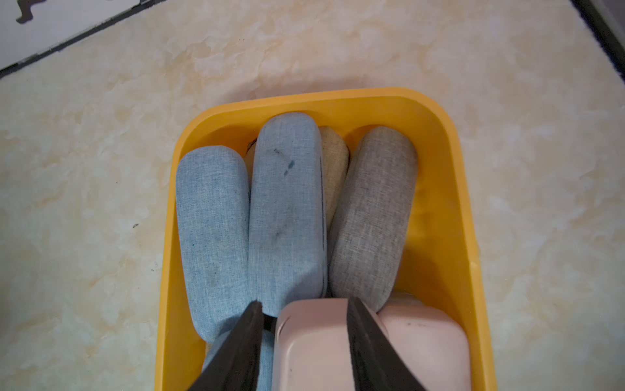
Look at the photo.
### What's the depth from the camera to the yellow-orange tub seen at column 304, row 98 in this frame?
8.1 inches

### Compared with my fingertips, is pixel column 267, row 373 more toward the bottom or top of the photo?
bottom

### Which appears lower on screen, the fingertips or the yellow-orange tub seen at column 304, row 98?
the fingertips

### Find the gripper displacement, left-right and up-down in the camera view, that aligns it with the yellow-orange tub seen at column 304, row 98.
left: 0.1 inches; up: 2.7 inches

